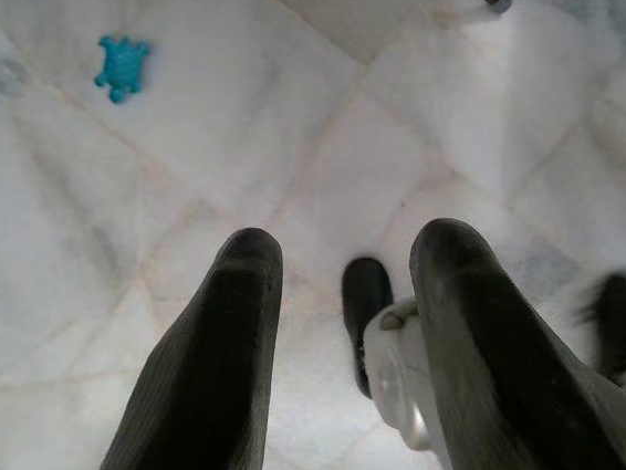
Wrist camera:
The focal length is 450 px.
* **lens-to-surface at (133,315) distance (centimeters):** 66.7
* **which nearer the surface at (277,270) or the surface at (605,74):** surface at (277,270)
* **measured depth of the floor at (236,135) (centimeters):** 65.3
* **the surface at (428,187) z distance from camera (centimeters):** 64.7
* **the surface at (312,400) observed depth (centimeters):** 66.0
